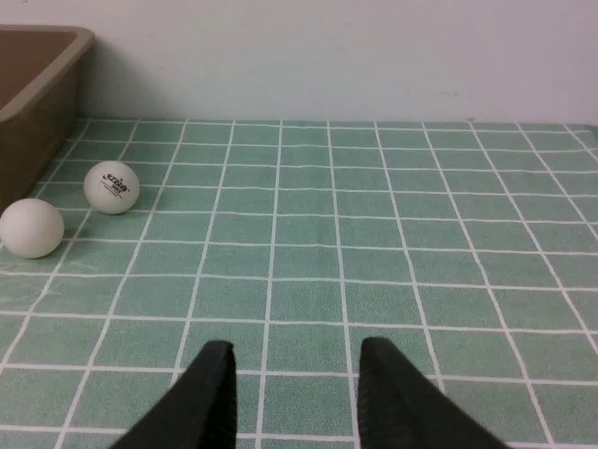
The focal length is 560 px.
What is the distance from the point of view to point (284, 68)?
1.837 feet

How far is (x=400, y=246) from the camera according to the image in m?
0.412

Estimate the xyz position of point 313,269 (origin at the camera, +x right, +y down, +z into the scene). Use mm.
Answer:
(10, 31, 387)

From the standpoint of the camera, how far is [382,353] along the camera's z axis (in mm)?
107

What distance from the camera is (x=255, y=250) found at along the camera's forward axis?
401mm

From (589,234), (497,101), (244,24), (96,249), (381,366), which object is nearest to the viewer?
(381,366)

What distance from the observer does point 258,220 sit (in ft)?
1.424

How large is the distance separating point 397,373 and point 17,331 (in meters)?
0.296

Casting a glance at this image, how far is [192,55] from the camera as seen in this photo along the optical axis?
55.0 cm

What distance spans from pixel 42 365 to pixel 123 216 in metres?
0.151

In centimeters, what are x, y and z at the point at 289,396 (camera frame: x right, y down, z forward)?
(-0.5, 9.1, 29.8)

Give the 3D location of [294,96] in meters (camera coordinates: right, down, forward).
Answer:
(-0.005, -0.130, 0.575)

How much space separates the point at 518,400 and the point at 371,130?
1.091 feet

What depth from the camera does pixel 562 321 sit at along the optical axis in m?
0.354

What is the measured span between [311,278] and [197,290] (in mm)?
75

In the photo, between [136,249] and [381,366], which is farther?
[136,249]

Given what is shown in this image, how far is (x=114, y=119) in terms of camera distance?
0.577m

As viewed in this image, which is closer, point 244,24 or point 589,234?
point 589,234

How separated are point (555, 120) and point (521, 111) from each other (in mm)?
40

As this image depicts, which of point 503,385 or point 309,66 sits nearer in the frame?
point 503,385

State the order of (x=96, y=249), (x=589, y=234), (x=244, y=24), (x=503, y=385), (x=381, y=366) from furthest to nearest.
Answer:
(x=244, y=24)
(x=589, y=234)
(x=96, y=249)
(x=503, y=385)
(x=381, y=366)

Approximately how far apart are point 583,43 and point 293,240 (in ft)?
1.179

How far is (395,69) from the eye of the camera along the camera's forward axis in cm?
56.3
